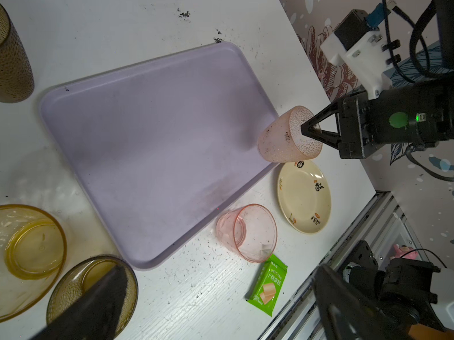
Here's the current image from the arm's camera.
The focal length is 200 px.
Input: What's the approach distance from the fingertips to the lilac tray at pixel (154, 137)?
Output: 0.242 m in the pointing direction.
Input: How far left/right must the TCP travel to sit in line with the lilac tray at pixel (154, 137)?
Output: Approximately 0.104 m left.
